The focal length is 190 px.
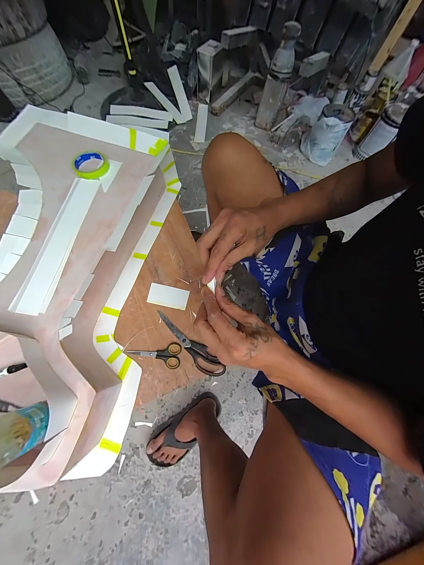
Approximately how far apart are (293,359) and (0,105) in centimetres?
183.5

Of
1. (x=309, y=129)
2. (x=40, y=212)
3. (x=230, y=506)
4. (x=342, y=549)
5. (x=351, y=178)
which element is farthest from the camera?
(x=309, y=129)

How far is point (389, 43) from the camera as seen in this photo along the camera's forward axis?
1.069 m

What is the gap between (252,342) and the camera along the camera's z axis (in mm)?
217

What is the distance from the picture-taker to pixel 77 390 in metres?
0.350

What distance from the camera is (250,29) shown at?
40.54 inches

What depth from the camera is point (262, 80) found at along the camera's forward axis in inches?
51.26

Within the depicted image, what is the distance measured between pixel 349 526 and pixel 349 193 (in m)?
0.446

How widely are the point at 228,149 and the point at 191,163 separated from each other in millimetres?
816

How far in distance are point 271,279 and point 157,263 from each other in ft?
1.126

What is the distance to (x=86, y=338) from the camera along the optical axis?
45.5 cm

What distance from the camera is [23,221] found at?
0.449 metres

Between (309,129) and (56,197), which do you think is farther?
(309,129)

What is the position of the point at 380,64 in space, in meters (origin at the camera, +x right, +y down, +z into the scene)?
(1.026, -1.332, 1.150)

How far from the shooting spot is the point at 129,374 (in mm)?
480

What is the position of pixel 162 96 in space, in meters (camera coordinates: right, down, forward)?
(-0.315, -1.178, 1.192)

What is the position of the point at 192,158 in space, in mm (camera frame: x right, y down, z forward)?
(-111, -715, 1082)

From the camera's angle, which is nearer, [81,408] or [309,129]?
[81,408]

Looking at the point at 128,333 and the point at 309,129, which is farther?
the point at 309,129

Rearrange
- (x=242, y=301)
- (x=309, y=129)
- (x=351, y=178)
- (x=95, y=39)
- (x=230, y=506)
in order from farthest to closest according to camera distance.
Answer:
(x=95, y=39) > (x=309, y=129) > (x=242, y=301) > (x=351, y=178) > (x=230, y=506)

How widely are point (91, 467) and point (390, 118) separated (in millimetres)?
1779

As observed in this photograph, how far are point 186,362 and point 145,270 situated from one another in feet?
0.982

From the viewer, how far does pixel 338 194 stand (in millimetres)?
316
